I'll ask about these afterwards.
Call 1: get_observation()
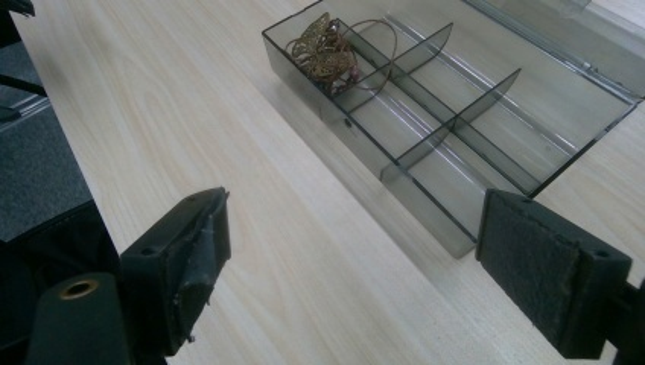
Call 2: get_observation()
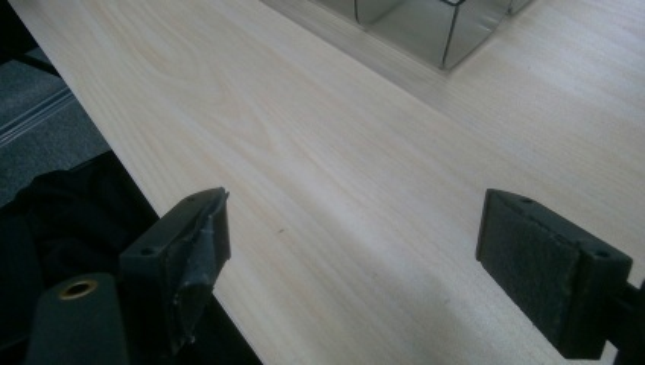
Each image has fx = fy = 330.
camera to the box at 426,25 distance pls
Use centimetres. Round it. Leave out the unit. 16
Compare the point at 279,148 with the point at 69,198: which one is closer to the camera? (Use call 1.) point at 279,148
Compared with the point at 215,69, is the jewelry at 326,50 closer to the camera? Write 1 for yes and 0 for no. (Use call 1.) 1
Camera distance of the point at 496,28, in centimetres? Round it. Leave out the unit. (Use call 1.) 26
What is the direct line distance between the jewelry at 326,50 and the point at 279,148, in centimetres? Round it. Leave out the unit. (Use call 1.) 7
